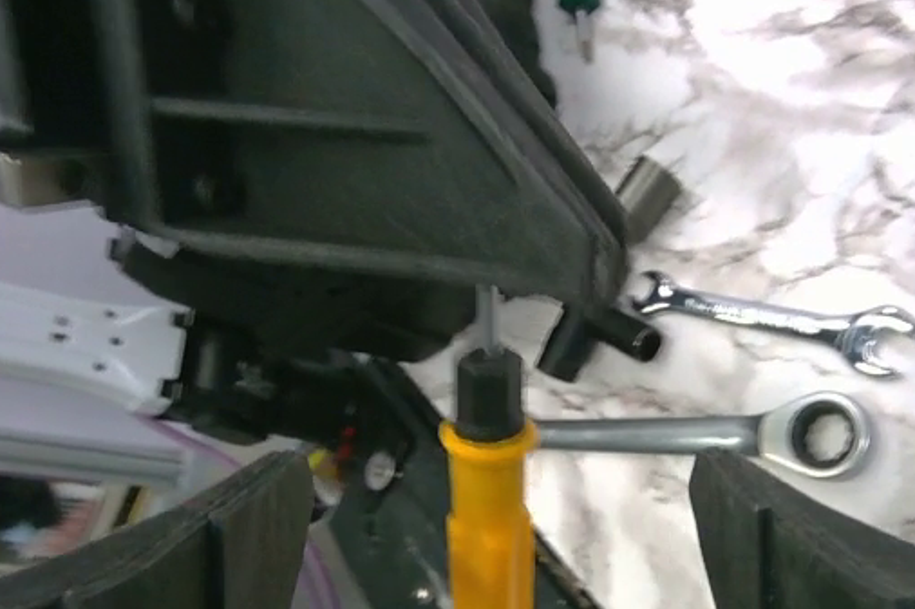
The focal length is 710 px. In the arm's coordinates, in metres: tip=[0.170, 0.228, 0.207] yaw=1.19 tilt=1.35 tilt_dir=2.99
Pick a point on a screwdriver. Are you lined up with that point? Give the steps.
Screwdriver: at (487, 443)
Spot straight below the gripper: (502, 464)
Error right in the picture ~ 0.011 m (measured parallel to the ground, though from here the point appears left of the landing spot)
Error up in the picture ~ -0.001 m
Picture right, in the arm's axes = (cos(yaw), sin(yaw)) = (cos(1.19), sin(1.19)) = (0.372, 0.928)
Picture up, in the arm's axes = (-sin(yaw), cos(yaw)) = (-0.928, 0.372)
Move = error right * picture right + error up * picture up = 0.011 * (0.372, 0.928) + (-0.001) * (-0.928, 0.372) = (0.005, 0.010) m
Target = tip + move = (0.170, 0.228) + (0.005, 0.010) = (0.175, 0.238) m
Distance to move = sqrt(0.005**2 + 0.010**2) = 0.011 m
Lined up (within 0.02 m)? 0.011 < 0.02, so yes
